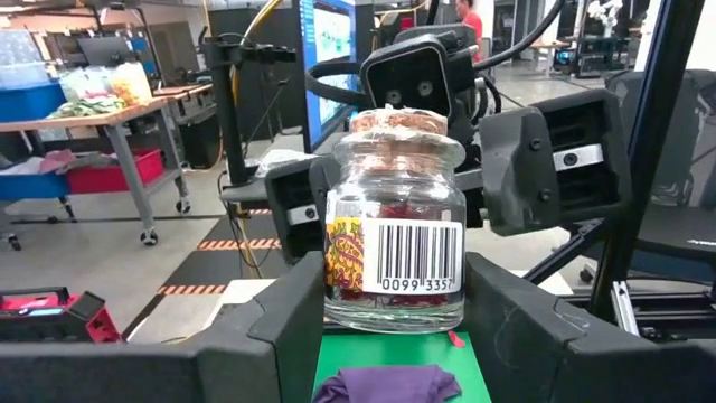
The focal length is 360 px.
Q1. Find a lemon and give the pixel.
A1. Lemon not found

Q2. Point to the cork-lidded jar, then give the depth in m.
A2. (391, 218), 0.1m

Q3. Judge whether the tiny cork-topped jar lies more than 0.2m away from the camera. Return a boolean.
A3. False

Q4. How far is the surface at (93, 249) to the surface at (610, 25)? Roughly is fine.
A4. 6.9m

